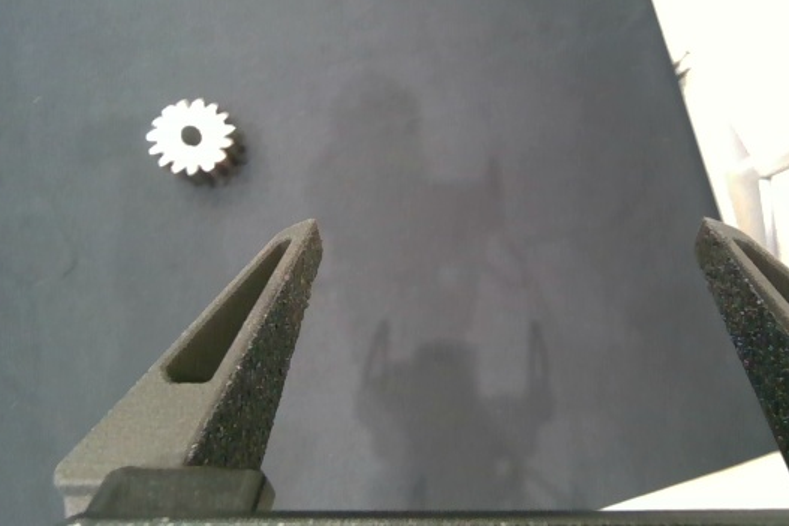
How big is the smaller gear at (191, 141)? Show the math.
Actual size ≈ 4.8 cm
Edge pixels: (189, 103), (193, 174)
Apparent size = sqrt((193 - 189)^2 + (174 - 103)^2) = 71 px
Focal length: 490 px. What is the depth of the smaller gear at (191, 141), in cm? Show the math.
Depth = focal length * actual size / apparent size = 490 * 4.8 / 71 = 33.1 cm
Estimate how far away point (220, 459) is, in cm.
7.4
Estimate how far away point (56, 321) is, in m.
0.311
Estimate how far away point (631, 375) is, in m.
0.348
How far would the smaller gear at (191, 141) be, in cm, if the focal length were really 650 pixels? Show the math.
Depth = focal length * actual size / apparent size = 650 * 4.8 / 71 = 43.9 cm
